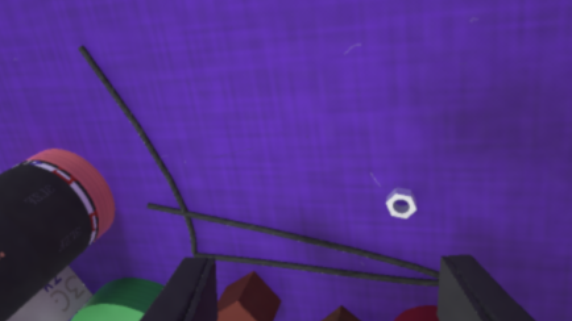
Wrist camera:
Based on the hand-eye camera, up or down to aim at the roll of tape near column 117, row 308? Down.
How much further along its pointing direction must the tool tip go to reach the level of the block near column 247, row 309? 7.8 cm.
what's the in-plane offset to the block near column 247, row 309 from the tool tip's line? Left 3.9 cm / down 6.5 cm.
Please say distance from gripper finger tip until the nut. 7.8 cm.
